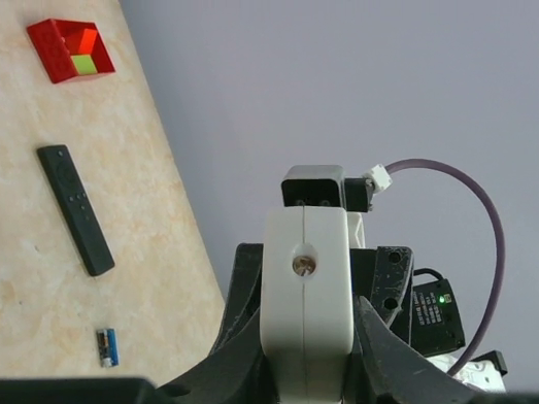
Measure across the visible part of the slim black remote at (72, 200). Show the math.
Real size: about 14.9 cm
Endpoints: (50, 146), (103, 272)
Size in the image = sqrt((103 - 50)^2 + (272 - 146)^2) = 137 px
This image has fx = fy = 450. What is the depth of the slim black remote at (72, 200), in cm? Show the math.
Depth = focal length * real size / size in the image = 450 * 14.9 / 137 = 48.9 cm
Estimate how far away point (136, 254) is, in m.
0.61
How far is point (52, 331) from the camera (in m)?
0.43
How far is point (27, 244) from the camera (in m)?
0.43
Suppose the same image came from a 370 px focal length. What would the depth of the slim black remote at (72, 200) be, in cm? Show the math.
Depth = focal length * real size / size in the image = 370 * 14.9 / 137 = 40.2 cm
